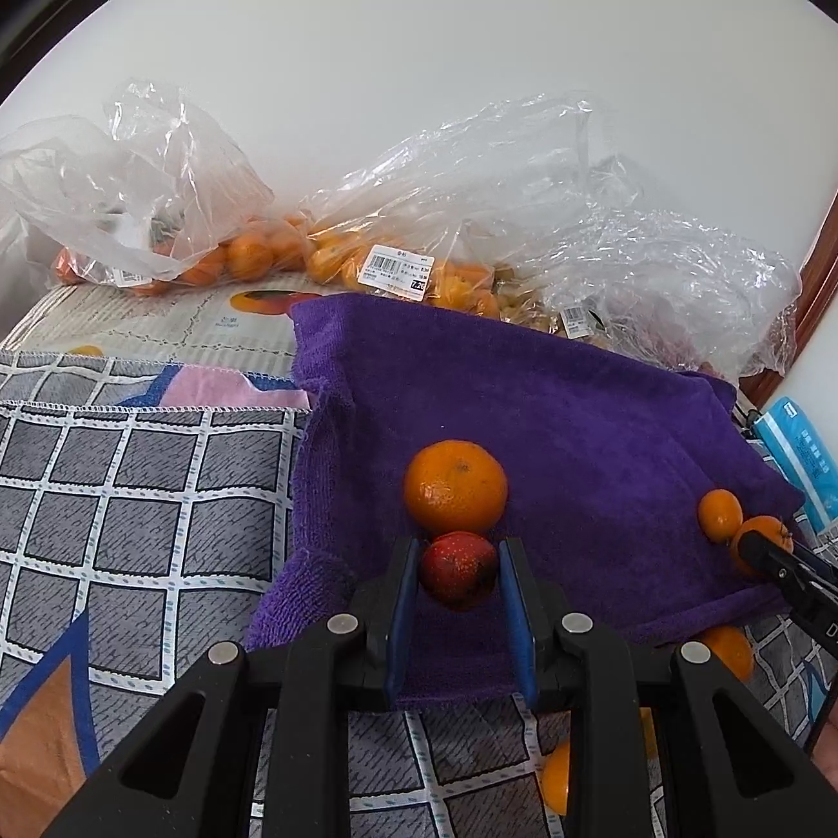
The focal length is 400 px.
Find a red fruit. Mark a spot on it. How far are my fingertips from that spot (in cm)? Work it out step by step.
Where the fingertips would meet: at (456, 551), depth ≈ 13.1 cm
Red fruit: at (459, 571), depth ≈ 11.1 cm
Forward = object depth - fingertip depth = 11.1 - 13.1 = -2.0 cm
Right of the fingertips ≈ 0.1 cm
Down from the fingertips ≈ 0.1 cm
Distance = sqrt(forward^2 + right^2 + down^2) = sqrt((-2.0)^2 + 0.1^2 + 0.1^2) = 2.0 cm
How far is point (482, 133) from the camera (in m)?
0.24
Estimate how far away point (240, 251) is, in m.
0.24
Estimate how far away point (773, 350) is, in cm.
40.3
